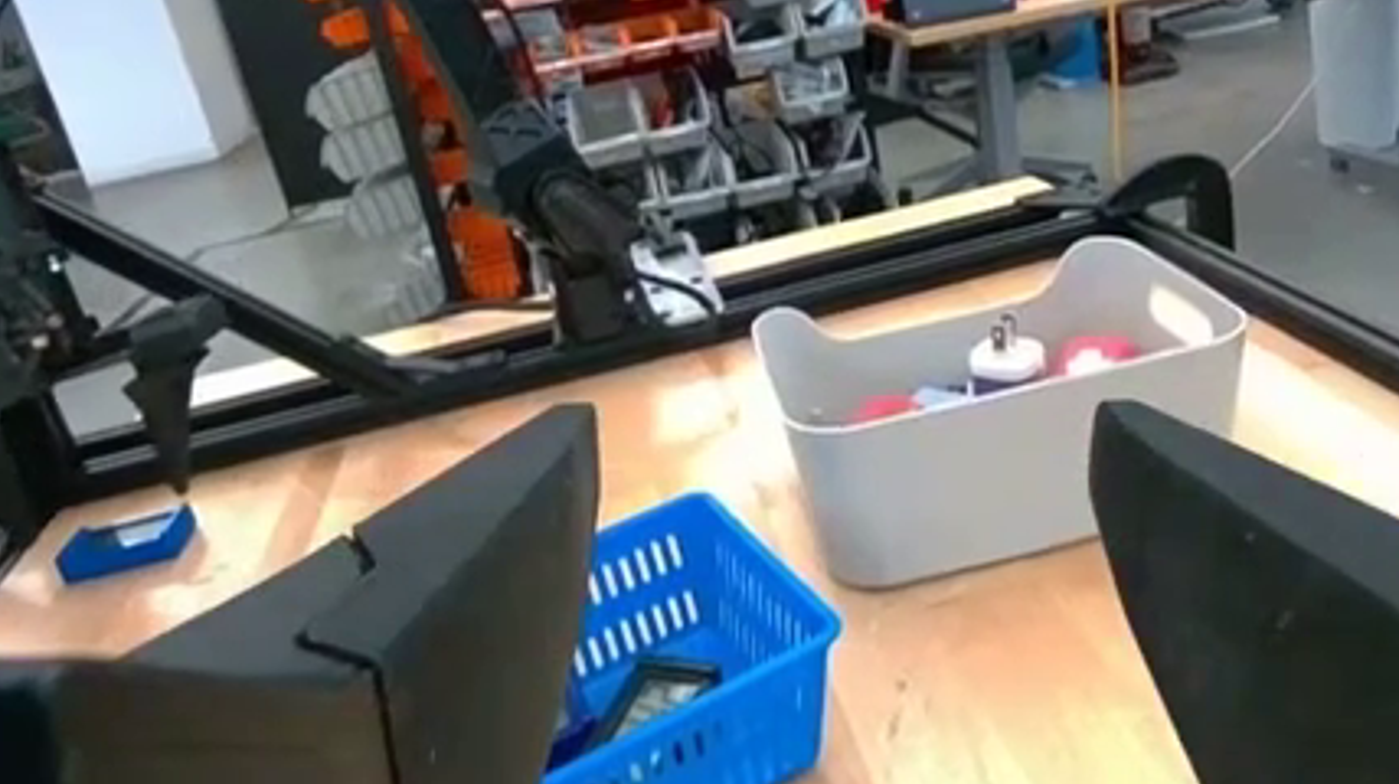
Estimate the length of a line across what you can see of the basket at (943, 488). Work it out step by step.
Real size ≈ 18.0 cm
Edge pixels: (797, 456), (1240, 358)
Apparent size = √((1240 − 797)² + (456 − 358)²) = 454 px
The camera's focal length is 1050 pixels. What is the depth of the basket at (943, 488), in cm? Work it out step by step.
Depth = focal length × real size / apparent size = 1050 × 18.0 / 454 = 41.6 cm
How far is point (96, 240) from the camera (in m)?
0.623
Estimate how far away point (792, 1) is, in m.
2.243
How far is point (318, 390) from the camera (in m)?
0.724
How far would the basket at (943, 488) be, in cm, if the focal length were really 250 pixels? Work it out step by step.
Depth = focal length × real size / apparent size = 250 × 18.0 / 454 = 9.9 cm
